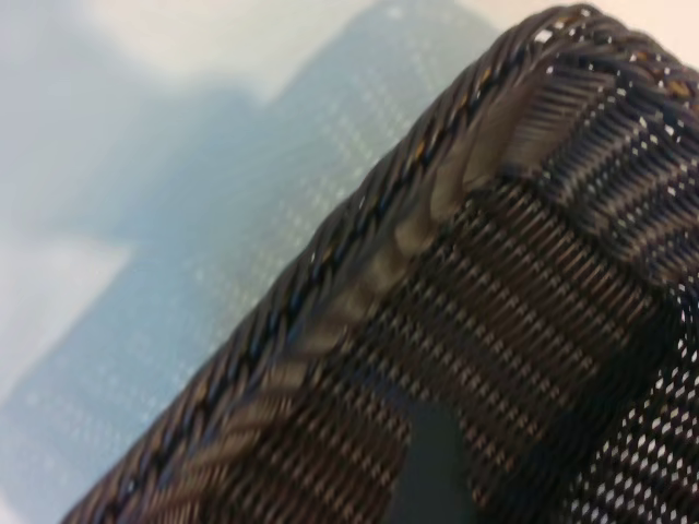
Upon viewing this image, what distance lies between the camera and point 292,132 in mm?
270

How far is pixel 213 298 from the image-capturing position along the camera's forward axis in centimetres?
25.9

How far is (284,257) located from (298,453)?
0.293 feet

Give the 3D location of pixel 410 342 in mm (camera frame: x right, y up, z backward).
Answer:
(25, -44, -264)

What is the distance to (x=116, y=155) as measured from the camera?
0.258m

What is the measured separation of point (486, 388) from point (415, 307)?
2.01 inches

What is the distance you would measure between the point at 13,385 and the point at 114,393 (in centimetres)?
4.1

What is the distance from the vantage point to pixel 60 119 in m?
0.255

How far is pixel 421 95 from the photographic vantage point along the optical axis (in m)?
0.283

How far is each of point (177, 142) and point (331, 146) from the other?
0.072m

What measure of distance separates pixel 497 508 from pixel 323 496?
8.2cm

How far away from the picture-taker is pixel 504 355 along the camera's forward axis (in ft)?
0.882

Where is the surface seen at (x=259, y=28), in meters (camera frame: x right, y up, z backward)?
(-0.047, 0.105, -0.273)

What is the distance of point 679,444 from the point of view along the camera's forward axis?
0.272m

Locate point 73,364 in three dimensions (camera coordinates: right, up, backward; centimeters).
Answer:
(-12.4, -5.1, -25.0)

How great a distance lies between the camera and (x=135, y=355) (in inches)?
9.97

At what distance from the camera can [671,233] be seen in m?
0.255

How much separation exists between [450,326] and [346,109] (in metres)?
0.116
